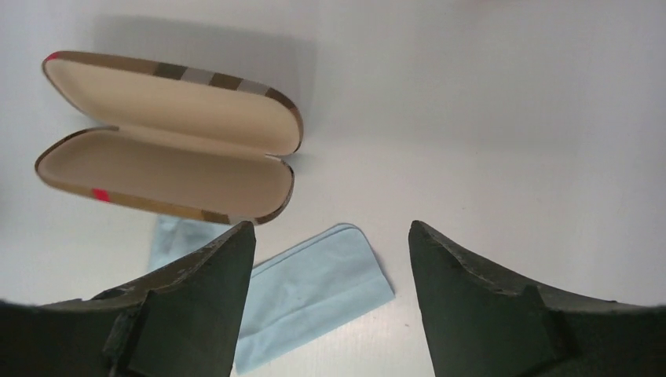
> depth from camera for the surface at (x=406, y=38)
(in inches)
9.0 inches from the camera.
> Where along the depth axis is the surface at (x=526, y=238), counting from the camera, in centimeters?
Somewhere near 23.7 centimeters.
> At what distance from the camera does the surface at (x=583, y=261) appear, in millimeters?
It's roughly 236 millimeters from the lens.
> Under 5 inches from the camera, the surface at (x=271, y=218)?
no
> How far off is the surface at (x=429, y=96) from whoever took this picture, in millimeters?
Depth: 231 millimeters.
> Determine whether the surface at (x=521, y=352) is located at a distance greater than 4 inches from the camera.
no
